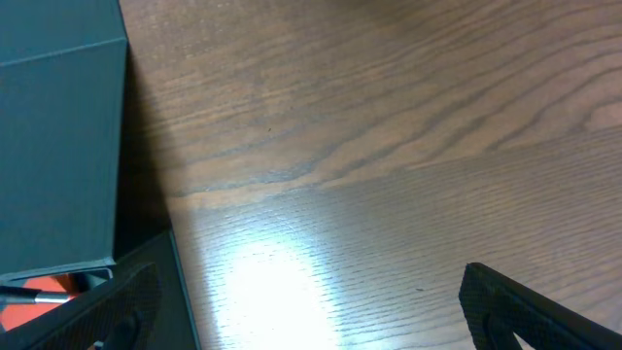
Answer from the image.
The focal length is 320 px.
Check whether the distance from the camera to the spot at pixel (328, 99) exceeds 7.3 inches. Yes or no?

yes

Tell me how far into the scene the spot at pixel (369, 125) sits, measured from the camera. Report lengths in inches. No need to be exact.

10

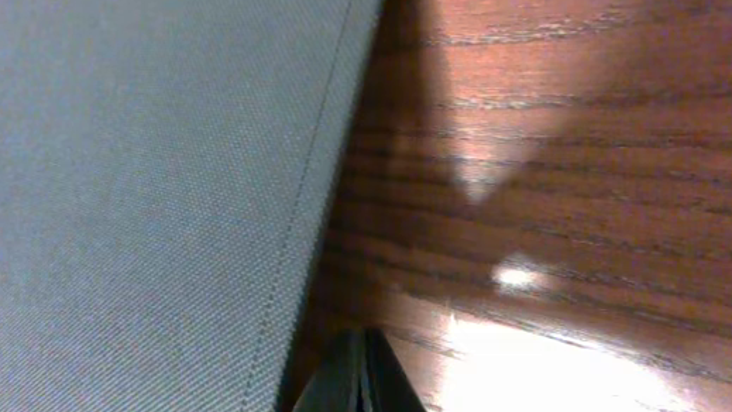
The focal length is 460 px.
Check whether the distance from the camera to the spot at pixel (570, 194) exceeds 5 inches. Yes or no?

no

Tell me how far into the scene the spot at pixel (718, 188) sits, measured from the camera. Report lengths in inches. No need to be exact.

3

